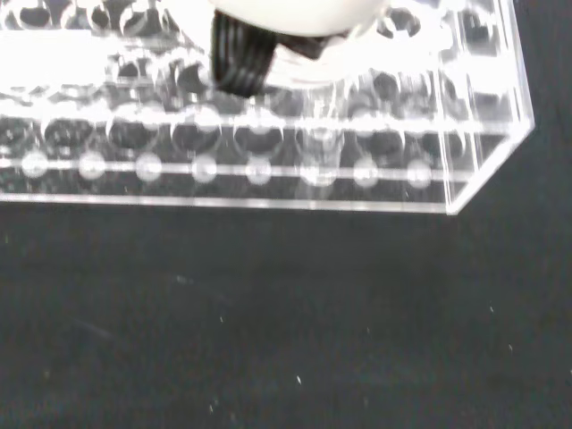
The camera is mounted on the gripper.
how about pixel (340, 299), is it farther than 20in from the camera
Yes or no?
no
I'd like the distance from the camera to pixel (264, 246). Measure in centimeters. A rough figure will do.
I'd estimate 23cm.
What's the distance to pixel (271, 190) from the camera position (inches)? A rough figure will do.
Close to 9in.
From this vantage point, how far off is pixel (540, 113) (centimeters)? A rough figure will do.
About 26cm.
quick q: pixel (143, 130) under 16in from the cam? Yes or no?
yes
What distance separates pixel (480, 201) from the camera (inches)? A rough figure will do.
I'd estimate 10in.
